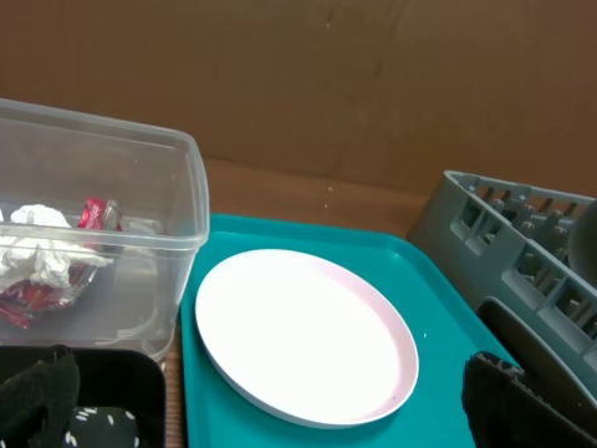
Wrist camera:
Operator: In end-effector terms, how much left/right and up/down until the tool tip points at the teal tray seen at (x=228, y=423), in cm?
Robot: Left 2.7 centimeters, then down 15.6 centimeters.
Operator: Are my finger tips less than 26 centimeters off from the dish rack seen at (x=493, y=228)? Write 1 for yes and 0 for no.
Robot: 0
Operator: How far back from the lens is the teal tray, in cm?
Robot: 25.8 centimeters.
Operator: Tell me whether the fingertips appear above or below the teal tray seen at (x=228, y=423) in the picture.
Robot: Above.
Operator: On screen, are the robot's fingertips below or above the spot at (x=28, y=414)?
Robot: Above.
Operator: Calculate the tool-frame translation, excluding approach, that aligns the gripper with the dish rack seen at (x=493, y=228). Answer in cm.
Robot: Right 24.7 centimeters, then down 12.9 centimeters.
